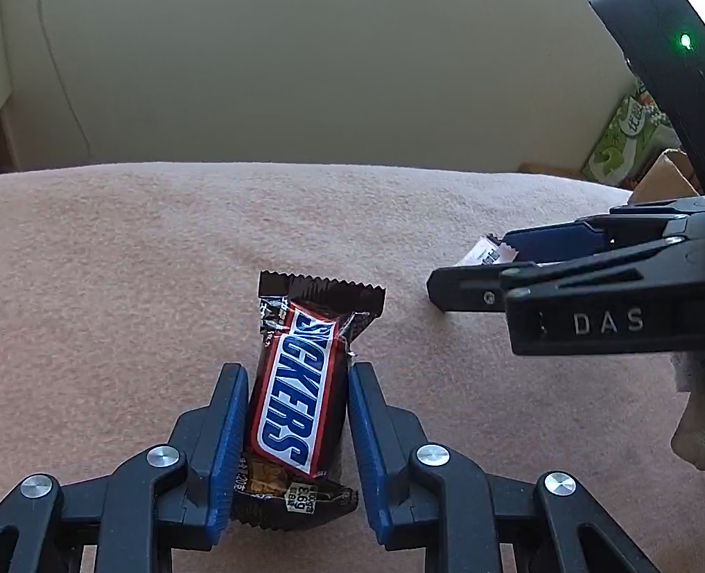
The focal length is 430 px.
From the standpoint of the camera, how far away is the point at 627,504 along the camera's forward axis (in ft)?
0.473

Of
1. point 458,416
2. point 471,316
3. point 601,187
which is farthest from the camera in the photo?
point 601,187

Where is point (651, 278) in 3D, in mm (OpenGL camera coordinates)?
(75, 1, -87)

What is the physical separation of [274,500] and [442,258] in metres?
0.142

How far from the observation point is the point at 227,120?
574 mm

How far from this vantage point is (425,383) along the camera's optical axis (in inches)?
6.26

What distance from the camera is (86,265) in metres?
0.148

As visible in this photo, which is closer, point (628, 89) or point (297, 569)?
point (297, 569)

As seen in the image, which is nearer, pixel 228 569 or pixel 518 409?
pixel 228 569

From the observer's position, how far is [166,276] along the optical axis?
156mm

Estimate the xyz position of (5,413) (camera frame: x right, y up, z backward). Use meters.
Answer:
(-0.113, -0.045, -0.103)

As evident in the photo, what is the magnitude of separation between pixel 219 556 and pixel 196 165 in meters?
0.180

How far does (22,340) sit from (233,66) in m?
0.508

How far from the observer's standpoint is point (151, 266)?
15.7 cm

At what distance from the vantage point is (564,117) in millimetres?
786

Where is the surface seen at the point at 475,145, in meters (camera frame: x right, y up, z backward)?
(0.245, 0.269, -0.778)

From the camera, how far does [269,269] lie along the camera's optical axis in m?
0.172

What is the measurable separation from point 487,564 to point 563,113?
93.4cm

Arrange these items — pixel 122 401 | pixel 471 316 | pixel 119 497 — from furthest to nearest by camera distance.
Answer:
pixel 471 316, pixel 122 401, pixel 119 497

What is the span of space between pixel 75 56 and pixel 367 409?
0.580 m

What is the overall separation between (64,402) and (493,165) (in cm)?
87.7

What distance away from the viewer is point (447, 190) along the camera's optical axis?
9.58 inches

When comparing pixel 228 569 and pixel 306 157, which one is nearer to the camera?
pixel 228 569
